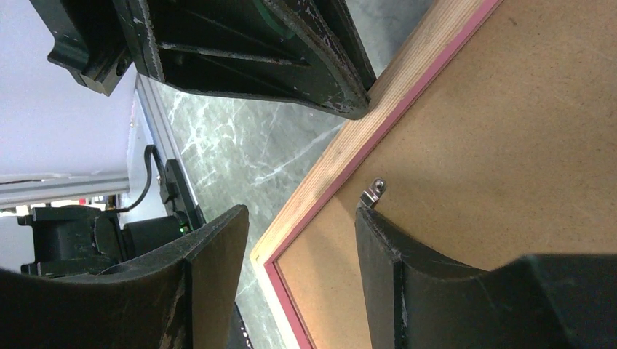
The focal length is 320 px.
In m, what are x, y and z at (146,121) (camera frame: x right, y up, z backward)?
(-0.254, 0.078, -0.475)

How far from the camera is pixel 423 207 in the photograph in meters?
0.129

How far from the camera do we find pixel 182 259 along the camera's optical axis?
0.082 m

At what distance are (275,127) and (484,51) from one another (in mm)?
147

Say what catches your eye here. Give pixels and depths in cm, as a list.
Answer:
- small metal clip (375,190): 14.7 cm

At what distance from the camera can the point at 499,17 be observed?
102 millimetres

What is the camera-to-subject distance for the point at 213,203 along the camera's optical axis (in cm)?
32.5

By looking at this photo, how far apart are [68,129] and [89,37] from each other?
545 millimetres

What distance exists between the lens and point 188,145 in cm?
36.4

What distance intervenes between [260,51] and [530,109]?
0.089 m

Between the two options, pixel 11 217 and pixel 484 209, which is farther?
pixel 11 217

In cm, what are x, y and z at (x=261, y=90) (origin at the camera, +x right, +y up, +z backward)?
(-2.1, 3.3, -12.7)

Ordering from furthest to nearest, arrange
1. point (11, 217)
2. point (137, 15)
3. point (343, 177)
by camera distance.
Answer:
point (11, 217) → point (343, 177) → point (137, 15)

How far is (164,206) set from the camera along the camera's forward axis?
0.411 metres

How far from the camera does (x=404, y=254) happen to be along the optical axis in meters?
0.086

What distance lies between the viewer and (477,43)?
10.7 cm

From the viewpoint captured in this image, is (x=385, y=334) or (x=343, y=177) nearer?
(x=385, y=334)
